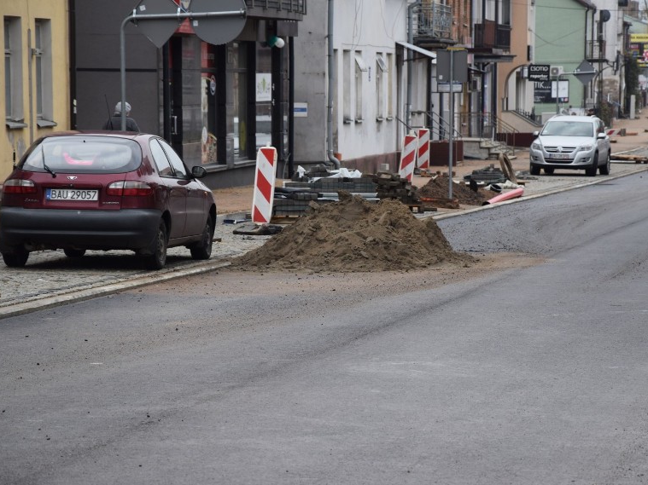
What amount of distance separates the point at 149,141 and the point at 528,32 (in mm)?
63976

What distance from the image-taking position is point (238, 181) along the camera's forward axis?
109ft

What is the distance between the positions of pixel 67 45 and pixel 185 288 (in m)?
13.6

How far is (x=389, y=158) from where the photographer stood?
44332 mm

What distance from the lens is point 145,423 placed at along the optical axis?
286 inches

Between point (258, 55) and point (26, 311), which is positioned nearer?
point (26, 311)

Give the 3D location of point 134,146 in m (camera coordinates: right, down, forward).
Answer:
(-1.98, -1.01, 14.83)

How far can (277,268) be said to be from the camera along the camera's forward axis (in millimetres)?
15511

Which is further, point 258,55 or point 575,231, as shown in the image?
point 258,55

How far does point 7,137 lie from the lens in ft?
78.6

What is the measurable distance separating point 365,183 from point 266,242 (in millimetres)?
7712

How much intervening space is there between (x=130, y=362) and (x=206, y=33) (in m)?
9.27

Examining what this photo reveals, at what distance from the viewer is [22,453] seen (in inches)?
259

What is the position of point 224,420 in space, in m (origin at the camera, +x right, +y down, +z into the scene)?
(-0.51, 0.92, 7.33)

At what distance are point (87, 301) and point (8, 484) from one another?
6.66 meters

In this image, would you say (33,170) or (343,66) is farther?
(343,66)

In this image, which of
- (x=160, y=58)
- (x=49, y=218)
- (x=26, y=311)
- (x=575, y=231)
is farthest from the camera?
(x=160, y=58)

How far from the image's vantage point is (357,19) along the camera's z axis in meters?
40.1

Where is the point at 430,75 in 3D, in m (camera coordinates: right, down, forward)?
(4.02, -6.31, 53.29)

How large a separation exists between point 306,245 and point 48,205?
3.17 metres

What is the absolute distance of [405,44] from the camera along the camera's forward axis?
45.1 m

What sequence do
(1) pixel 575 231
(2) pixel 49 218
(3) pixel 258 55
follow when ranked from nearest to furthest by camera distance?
(2) pixel 49 218 → (1) pixel 575 231 → (3) pixel 258 55

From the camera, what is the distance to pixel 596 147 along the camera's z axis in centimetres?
4036
